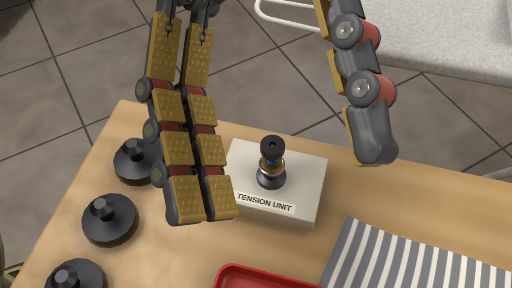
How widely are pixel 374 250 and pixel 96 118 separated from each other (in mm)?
1382

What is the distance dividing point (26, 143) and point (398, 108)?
1.348m

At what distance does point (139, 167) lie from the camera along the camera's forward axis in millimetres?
493

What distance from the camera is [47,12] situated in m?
1.967

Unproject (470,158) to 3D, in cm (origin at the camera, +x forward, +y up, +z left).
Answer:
(151.1, -5.0, -73.4)

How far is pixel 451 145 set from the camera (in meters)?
1.542

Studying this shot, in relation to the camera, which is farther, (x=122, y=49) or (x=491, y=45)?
(x=122, y=49)

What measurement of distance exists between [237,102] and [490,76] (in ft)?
3.835

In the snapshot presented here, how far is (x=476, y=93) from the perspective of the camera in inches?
66.03

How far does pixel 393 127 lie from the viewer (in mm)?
1589

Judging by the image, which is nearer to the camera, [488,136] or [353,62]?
[353,62]

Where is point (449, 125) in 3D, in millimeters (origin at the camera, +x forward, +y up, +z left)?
(1592, 67, -697)

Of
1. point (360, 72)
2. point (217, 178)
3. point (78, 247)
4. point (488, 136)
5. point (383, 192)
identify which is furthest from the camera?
point (488, 136)

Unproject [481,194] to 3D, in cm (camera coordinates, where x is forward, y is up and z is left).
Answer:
(49.1, -5.6, -25.1)

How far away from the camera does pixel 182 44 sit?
1843 millimetres

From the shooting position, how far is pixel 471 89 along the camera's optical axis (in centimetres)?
168.9

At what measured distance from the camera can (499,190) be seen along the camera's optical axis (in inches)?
19.43

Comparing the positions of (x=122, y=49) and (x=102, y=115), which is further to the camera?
(x=122, y=49)

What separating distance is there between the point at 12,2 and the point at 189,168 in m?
2.159

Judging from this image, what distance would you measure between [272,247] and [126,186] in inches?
7.05

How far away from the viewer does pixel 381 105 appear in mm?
179

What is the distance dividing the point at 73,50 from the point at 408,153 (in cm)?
138.3

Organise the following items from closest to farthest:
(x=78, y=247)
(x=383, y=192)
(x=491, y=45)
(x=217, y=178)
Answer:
(x=217, y=178) → (x=78, y=247) → (x=383, y=192) → (x=491, y=45)
